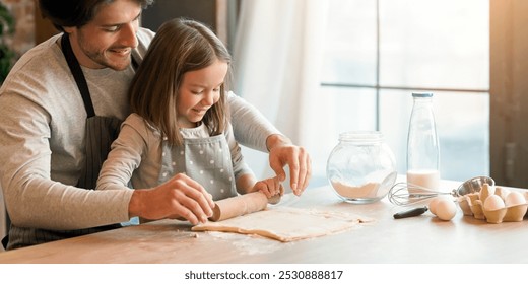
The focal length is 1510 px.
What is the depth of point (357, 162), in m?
3.75
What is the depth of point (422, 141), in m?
3.80
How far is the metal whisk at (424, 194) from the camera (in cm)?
376.3
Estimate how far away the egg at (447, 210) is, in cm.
351.6
